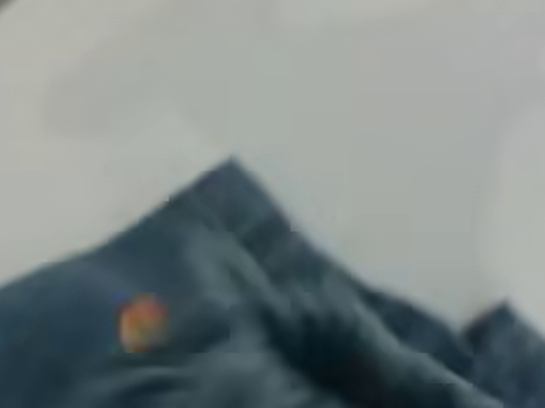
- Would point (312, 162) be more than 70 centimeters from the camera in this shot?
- no
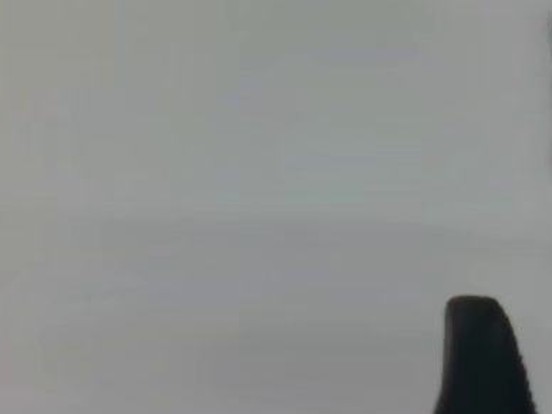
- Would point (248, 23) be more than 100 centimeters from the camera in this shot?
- no
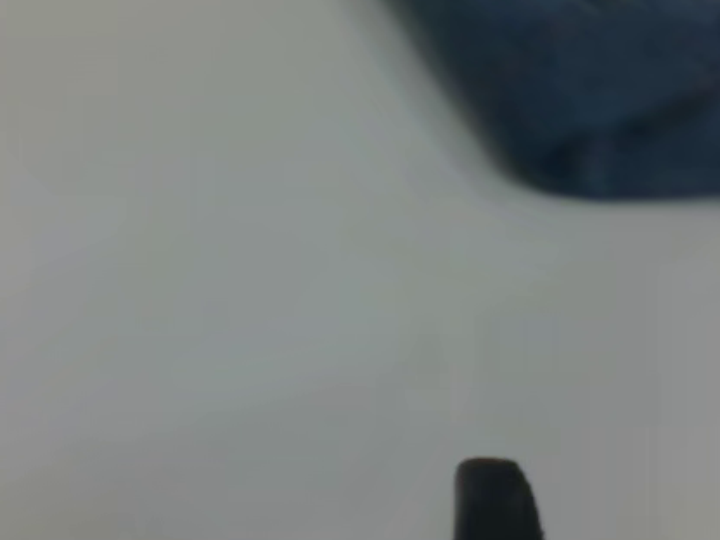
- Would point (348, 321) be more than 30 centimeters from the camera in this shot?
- yes
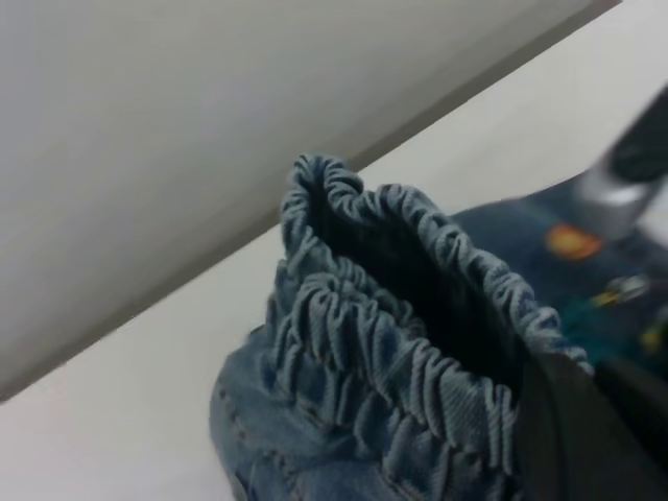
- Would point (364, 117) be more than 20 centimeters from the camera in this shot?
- yes
